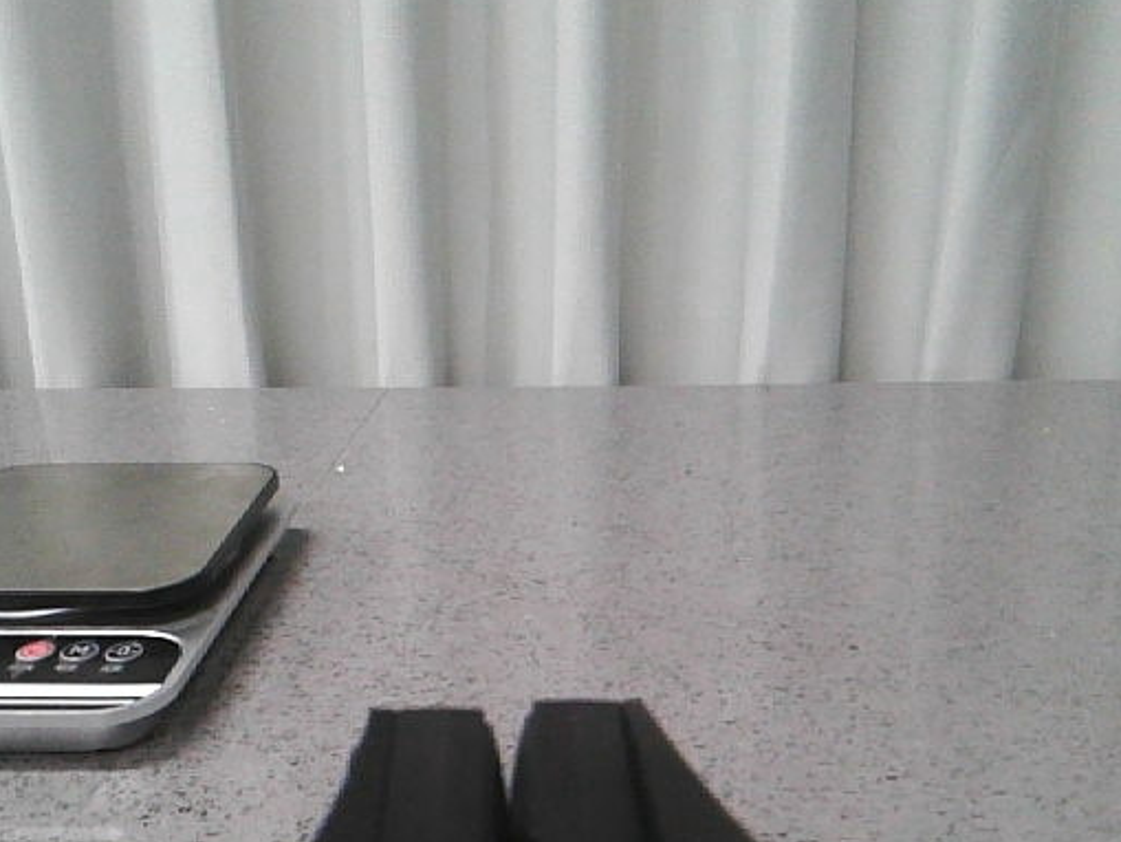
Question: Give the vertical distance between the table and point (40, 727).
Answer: It's 0.016m up.

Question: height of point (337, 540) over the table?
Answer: It's 0.000m up.

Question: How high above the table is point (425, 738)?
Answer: It's 0.127m up.

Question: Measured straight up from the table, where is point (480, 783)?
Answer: Its height is 0.127m.

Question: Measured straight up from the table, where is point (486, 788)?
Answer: Its height is 0.127m.

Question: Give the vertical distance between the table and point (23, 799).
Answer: It's 0.000m up.

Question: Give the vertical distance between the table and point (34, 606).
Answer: Its height is 0.030m.

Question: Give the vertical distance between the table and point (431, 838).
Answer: It's 0.128m up.

